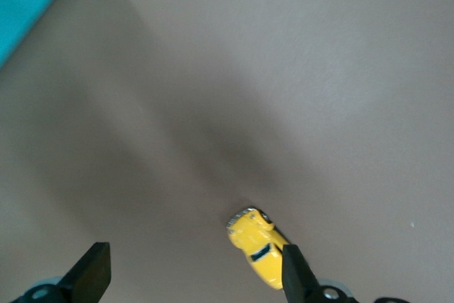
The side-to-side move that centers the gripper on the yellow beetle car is 0.05 m to the right.
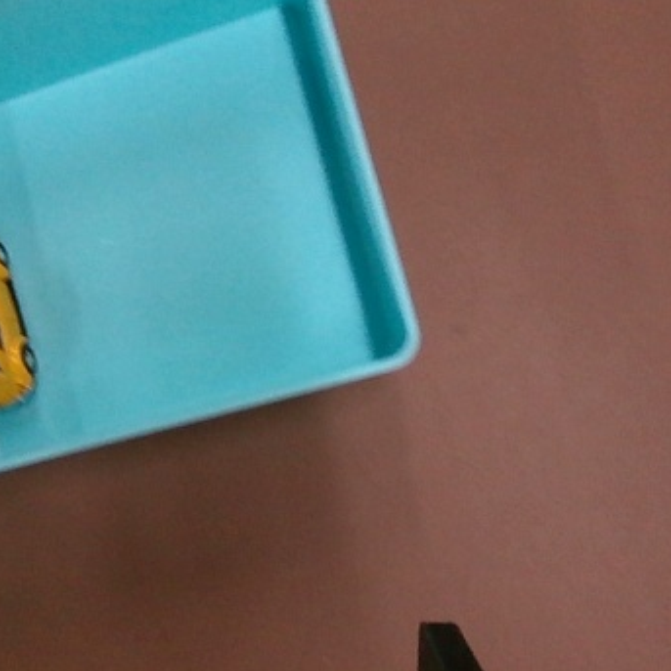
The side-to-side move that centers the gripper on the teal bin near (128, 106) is 0.06 m to the left.
